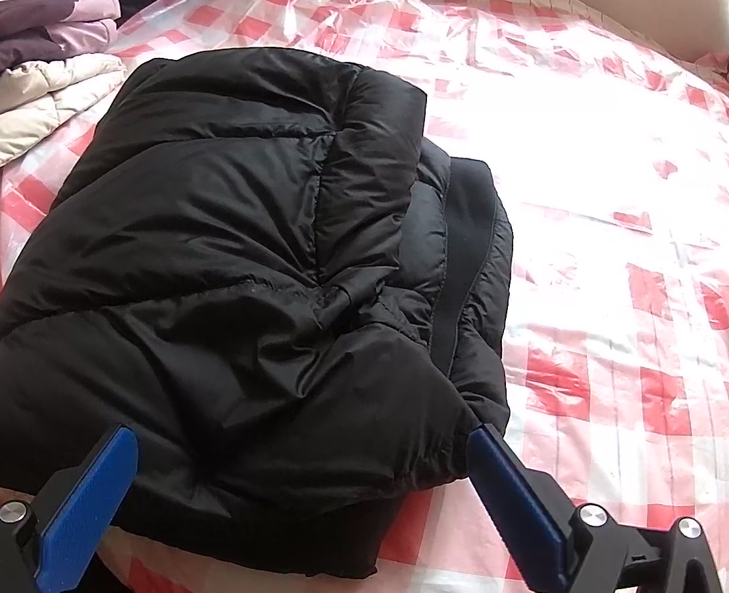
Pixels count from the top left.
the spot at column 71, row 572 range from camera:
5 cm
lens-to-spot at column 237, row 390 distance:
13 cm
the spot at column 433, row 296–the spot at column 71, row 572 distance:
20 cm
